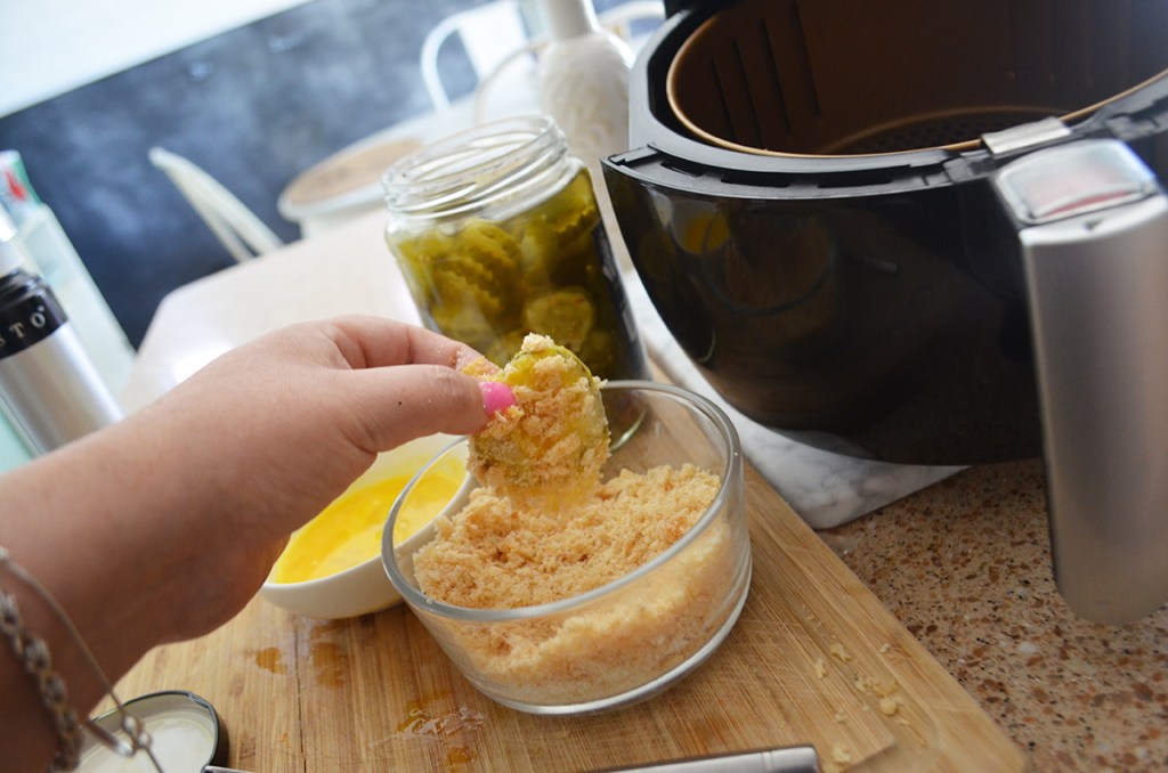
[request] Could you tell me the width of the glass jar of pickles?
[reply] around 10.0 cm
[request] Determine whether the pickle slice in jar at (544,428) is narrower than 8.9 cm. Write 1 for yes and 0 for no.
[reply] 1
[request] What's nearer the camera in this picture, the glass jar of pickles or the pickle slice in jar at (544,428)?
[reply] the pickle slice in jar
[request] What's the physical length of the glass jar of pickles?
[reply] around 14.3 cm
